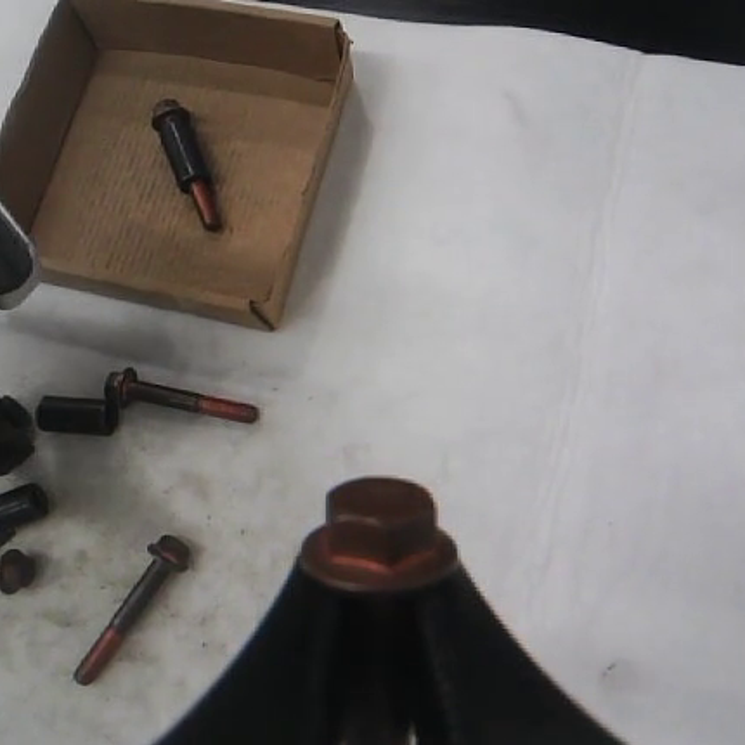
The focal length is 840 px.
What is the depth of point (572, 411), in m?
0.393
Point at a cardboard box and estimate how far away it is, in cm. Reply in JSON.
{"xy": [78, 168], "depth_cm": 46.3}
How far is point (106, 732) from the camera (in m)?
0.385
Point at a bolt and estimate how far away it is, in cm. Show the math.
Pixel: (172, 555)
Endpoints: (74, 671), (181, 541)
Apparent size = √((181 - 74)² + (671 - 541)²) = 168 px
Real size ≈ 7.6 cm
Depth = focal length × real size / apparent size = 840 × 7.6 / 168 = 38.0 cm
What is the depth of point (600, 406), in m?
0.392
